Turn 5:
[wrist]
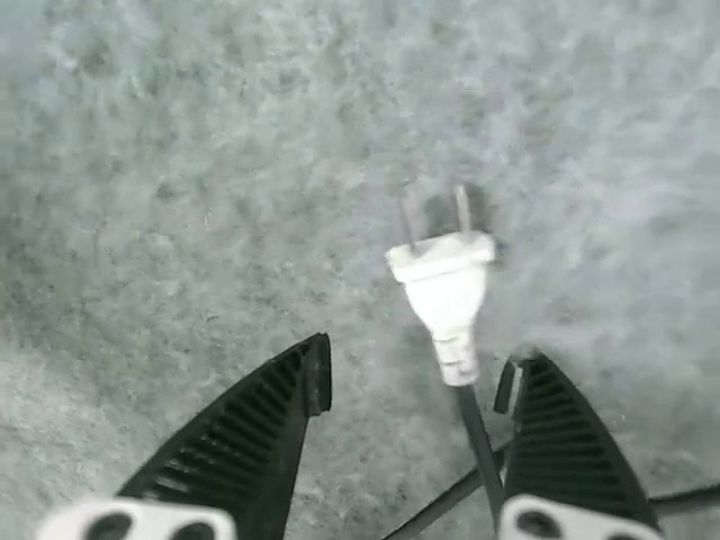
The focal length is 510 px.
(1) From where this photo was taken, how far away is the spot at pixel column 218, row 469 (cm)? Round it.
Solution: 9cm.
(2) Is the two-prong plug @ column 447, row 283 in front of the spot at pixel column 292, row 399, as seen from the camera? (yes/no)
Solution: No.
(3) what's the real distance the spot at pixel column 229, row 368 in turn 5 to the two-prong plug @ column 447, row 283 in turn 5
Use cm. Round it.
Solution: 9cm.
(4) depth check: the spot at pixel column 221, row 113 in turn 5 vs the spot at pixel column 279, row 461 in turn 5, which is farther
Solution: The spot at pixel column 221, row 113 in turn 5.
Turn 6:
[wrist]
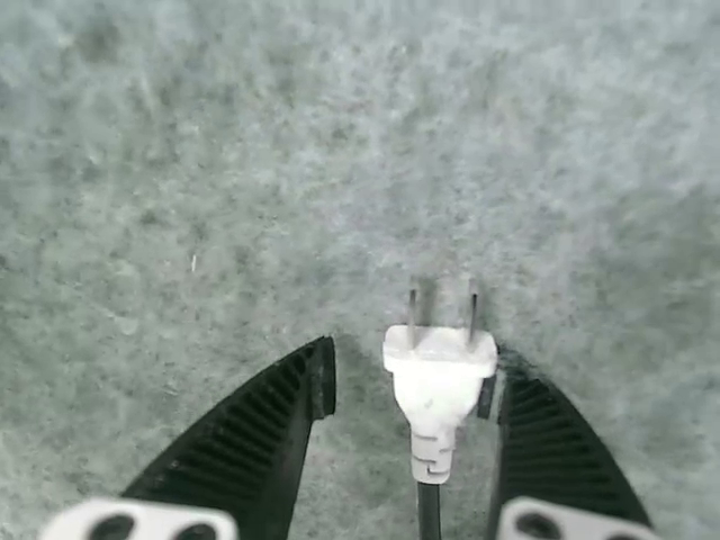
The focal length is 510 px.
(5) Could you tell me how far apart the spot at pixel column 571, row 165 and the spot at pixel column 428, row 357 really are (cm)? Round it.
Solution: 5cm.
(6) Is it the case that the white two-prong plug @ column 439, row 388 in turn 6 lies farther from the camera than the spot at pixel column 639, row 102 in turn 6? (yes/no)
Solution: Yes.
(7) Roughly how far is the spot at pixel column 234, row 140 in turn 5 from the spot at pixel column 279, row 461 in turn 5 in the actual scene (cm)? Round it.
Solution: 8cm.
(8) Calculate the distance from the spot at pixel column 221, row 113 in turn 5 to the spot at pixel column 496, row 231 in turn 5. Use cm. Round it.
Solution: 8cm.
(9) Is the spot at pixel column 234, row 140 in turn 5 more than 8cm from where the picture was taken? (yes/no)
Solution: Yes.
